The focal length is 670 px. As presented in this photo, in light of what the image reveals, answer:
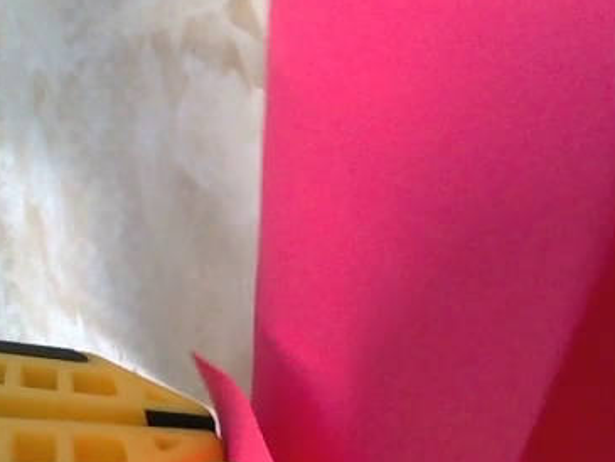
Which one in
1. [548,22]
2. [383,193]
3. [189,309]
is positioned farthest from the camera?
[189,309]

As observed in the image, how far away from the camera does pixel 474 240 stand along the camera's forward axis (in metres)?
0.089

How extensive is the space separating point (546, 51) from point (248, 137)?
0.078m

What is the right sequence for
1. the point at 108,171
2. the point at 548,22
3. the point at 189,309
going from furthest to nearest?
1. the point at 108,171
2. the point at 189,309
3. the point at 548,22

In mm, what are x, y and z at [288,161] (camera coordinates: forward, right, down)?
(128, -4, -13)

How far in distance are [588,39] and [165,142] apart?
120 mm

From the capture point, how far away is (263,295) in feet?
0.473

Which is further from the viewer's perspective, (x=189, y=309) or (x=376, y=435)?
(x=189, y=309)

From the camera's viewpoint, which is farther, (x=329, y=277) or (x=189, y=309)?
(x=189, y=309)

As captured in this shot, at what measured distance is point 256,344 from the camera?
149 millimetres

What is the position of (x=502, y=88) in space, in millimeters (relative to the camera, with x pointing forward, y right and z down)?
(86, 25, -18)

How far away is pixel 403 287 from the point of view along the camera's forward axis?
0.097 metres

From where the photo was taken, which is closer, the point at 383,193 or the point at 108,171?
the point at 383,193

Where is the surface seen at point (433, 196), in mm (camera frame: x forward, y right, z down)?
(94, 18, -5)

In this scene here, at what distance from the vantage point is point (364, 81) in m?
0.106

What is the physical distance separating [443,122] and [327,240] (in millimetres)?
31

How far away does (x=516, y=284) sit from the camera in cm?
8.4

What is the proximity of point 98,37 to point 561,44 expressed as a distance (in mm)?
155

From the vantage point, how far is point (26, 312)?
0.969 ft

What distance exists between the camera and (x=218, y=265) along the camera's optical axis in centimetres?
16.2

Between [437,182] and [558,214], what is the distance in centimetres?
1.8

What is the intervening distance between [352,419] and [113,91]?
0.133m

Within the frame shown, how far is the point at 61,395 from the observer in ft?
0.458
